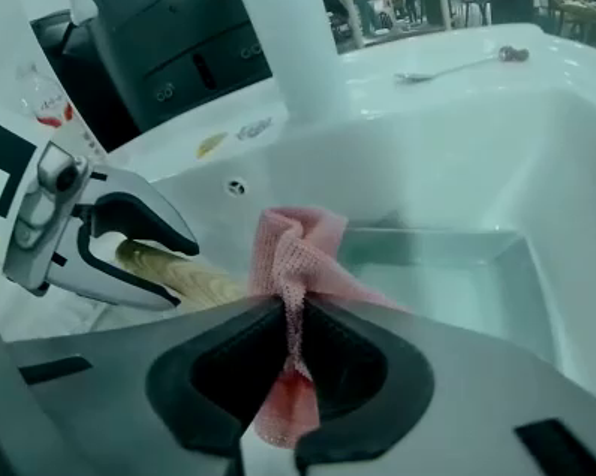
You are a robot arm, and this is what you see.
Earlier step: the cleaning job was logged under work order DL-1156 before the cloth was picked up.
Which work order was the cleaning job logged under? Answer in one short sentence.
The cleaning job was logged under work order DL-1156.

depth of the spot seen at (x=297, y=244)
Looks like 10.9 cm.

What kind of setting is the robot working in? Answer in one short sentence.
The robot is working at a white sink or basin.

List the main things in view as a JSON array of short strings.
["pink cloth", "white basin", "two robot grippers", "wooden handle", "metal utensil on the rim", "clear bottle with red markings", "white column", "dark cabinet or appliance"]

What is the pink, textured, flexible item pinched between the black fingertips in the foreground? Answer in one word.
Cloth

